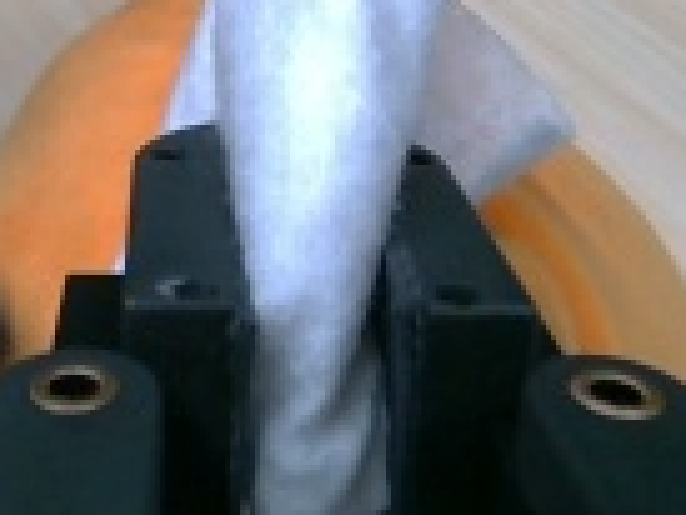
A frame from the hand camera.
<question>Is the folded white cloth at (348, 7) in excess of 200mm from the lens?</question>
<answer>No.</answer>
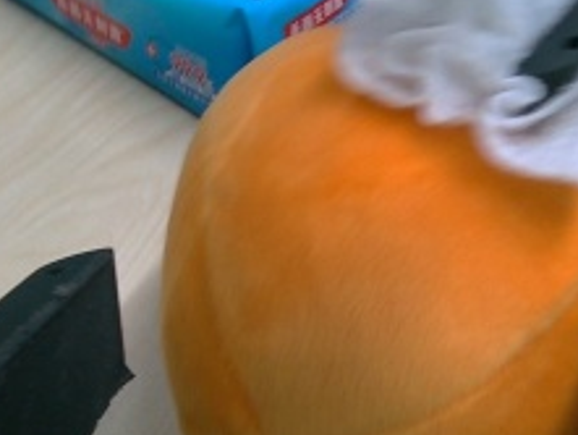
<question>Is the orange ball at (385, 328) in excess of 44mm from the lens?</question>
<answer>Yes.</answer>
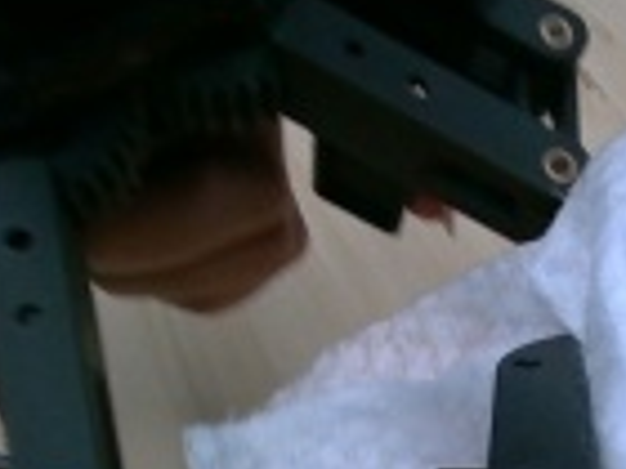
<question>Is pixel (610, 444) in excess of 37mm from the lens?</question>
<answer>Yes.</answer>
